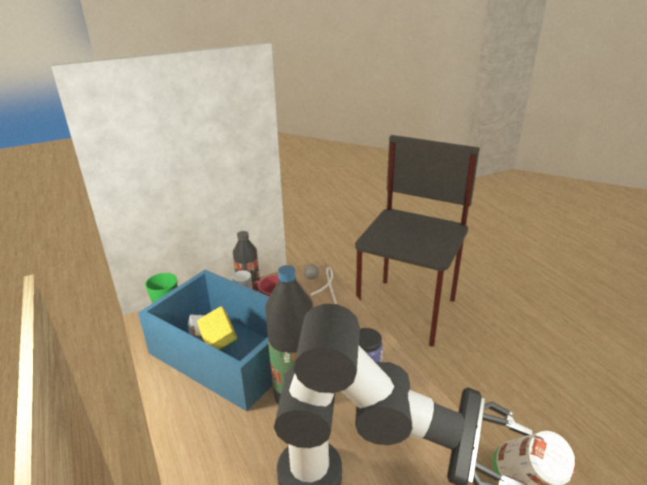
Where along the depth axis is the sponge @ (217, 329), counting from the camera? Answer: 1.05 metres
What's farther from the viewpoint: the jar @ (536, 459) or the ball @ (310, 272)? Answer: The ball
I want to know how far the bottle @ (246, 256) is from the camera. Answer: 1.28 metres
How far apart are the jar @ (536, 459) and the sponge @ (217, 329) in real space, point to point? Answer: 0.63 metres
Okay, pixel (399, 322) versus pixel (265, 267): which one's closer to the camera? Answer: Pixel (265, 267)
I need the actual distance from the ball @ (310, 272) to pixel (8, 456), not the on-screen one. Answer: 1.47 metres
